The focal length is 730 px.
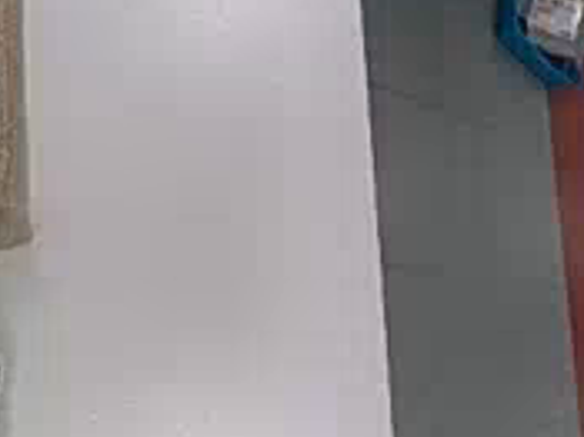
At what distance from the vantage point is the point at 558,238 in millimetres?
2017

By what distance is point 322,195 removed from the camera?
30.0cm

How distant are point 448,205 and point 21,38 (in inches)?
61.33

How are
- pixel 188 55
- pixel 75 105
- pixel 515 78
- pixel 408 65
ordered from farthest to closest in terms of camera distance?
pixel 515 78
pixel 408 65
pixel 188 55
pixel 75 105

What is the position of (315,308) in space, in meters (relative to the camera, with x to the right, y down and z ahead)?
(0.009, 0.036, 0.285)

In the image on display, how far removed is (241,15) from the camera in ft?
0.954

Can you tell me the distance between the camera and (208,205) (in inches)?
10.31

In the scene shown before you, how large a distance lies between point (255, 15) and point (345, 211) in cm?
8.8

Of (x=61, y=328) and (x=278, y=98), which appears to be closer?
(x=61, y=328)

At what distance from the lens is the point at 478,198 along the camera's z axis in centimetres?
180.5

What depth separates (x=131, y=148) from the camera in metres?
0.246

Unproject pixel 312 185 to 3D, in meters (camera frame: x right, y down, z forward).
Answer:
(0.008, -0.013, 0.297)

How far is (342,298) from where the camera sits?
0.968ft

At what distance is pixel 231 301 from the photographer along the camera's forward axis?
0.260 m

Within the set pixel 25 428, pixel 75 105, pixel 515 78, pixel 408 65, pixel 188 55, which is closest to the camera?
pixel 25 428

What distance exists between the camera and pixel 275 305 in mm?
273

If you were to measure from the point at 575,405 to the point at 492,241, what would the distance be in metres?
0.510

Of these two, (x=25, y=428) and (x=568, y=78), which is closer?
(x=25, y=428)

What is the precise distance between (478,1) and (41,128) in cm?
193.2

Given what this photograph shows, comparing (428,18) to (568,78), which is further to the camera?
(568,78)

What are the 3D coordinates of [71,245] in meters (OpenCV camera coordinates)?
(-0.069, 0.008, 0.225)

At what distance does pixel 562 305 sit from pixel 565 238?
199 mm

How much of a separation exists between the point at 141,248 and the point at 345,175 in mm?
105
